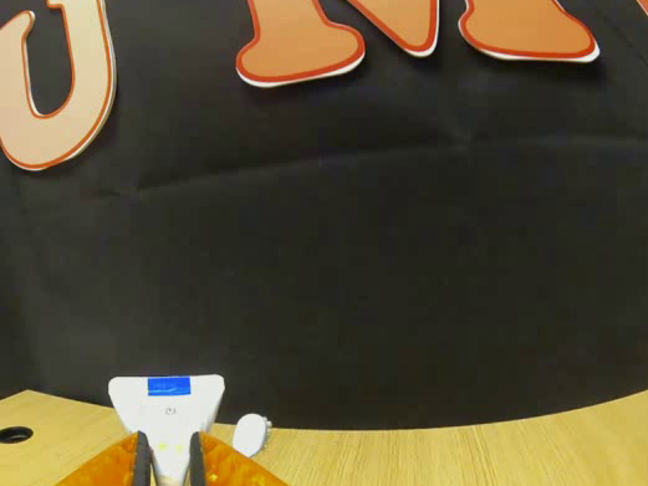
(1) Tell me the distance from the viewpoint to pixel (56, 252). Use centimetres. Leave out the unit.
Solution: 42.8
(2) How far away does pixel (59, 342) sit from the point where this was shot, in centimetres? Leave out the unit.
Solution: 45.3
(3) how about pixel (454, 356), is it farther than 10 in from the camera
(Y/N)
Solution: Y
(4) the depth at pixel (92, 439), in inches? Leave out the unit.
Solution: 14.3
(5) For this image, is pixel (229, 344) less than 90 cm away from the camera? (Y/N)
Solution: Y
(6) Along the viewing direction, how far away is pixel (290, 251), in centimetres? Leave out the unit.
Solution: 36.5
